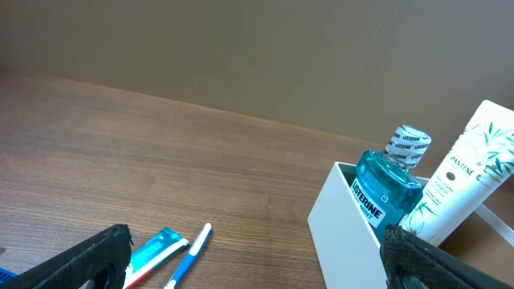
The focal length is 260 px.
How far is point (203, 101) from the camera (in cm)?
59.7
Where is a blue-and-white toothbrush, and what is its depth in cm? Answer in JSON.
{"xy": [204, 235], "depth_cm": 28.6}
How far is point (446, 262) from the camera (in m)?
0.065
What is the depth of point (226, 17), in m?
0.506
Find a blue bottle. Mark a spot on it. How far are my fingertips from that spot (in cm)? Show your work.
Where the fingertips would meet: at (255, 237), depth ≈ 9.5 cm
Blue bottle: at (386, 187), depth ≈ 25.4 cm
Ahead = object depth - fingertip depth = 25.4 - 9.5 = 15.9 cm
Right of the fingertips ≈ 12.7 cm
Down from the fingertips ≈ 0.8 cm
Straight-line distance = √(ahead² + right² + down²) = √(15.9² + 12.7² + 0.8²) = 20.4 cm
